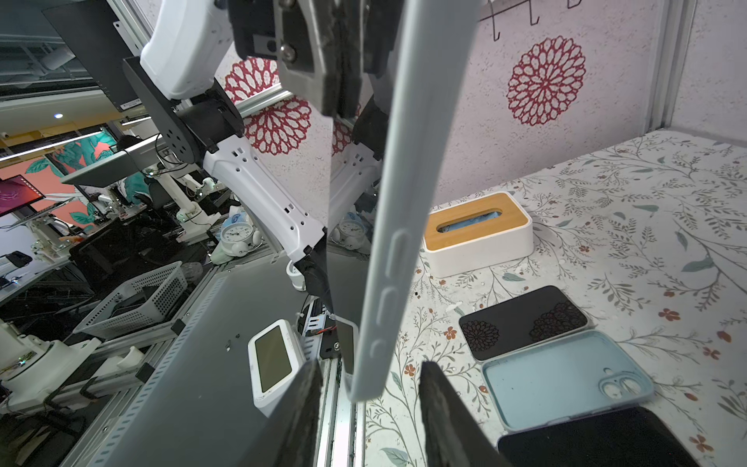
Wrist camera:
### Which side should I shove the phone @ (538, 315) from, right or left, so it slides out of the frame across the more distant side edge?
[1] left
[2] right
[2] right

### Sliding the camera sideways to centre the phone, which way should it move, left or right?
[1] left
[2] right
[2] right

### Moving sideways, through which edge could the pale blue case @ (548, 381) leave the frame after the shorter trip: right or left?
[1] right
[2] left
[1] right

